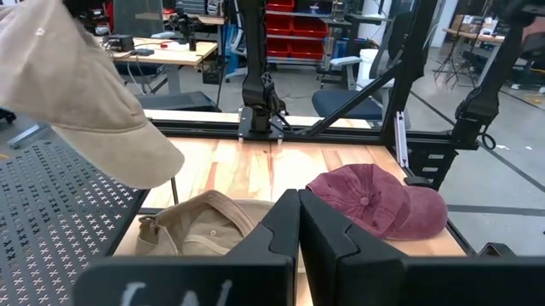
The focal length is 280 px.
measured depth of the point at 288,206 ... 0.3 feet.
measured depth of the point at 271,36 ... 15.6 feet.
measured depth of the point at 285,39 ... 15.9 feet.
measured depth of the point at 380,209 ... 1.6 feet.
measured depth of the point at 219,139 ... 2.6 feet.
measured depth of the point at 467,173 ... 8.1 feet.
